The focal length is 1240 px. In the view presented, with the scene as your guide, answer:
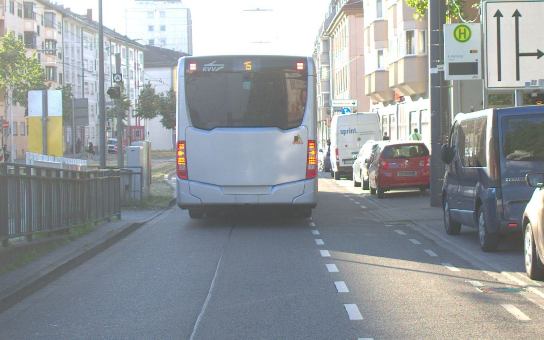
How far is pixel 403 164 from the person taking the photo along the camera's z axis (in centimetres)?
3229

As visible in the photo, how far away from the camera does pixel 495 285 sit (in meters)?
13.3

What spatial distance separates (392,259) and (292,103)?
588 centimetres

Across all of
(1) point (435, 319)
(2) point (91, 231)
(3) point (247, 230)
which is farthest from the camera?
(3) point (247, 230)

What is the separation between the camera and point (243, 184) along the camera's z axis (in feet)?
70.9

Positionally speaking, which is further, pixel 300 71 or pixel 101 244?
pixel 300 71

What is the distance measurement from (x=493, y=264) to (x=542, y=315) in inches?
182

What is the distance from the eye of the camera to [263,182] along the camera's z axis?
2158 centimetres

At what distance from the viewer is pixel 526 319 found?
10872 mm

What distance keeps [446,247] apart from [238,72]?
17.9 feet

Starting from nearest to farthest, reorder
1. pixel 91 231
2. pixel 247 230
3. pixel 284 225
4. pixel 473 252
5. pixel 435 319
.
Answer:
pixel 435 319
pixel 473 252
pixel 91 231
pixel 247 230
pixel 284 225

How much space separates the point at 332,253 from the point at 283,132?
4.68m

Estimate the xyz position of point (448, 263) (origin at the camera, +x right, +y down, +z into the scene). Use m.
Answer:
(2.25, 1.19, 15.83)

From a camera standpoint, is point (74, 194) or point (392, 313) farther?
point (74, 194)

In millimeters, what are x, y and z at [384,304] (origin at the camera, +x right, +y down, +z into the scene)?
(1068, 1265, 11732)

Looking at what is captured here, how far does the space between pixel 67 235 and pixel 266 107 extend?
5.32 m

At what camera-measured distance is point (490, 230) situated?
55.0ft

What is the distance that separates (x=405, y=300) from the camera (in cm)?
1216

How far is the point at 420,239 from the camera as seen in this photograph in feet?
64.4

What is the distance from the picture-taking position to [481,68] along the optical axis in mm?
22912

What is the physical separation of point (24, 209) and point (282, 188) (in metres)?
7.68

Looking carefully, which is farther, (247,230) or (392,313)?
(247,230)

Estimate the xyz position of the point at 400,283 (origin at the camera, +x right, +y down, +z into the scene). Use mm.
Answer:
(1405, 1230, 13502)
